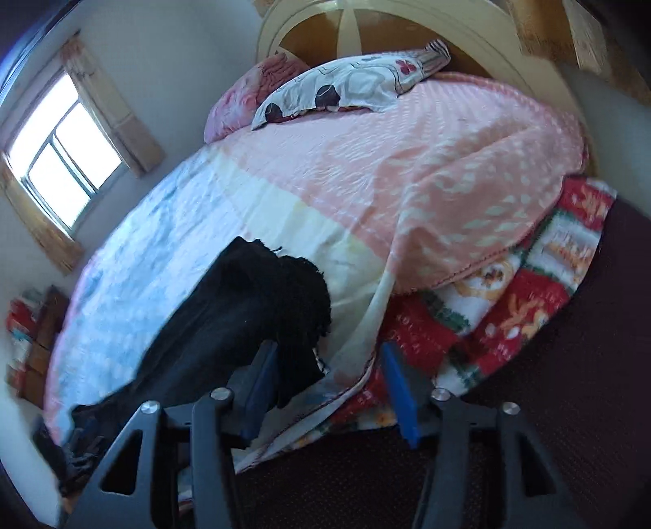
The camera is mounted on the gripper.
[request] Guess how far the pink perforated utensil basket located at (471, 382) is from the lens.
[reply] I can't tell, because I don't see any pink perforated utensil basket.
[request] Give the pixel coordinates of the pink quilted cover.
[reply] (427, 171)
[request] The point at (349, 471) nearer to the lens than the point at (259, 384)? Answer yes or no.
[reply] no
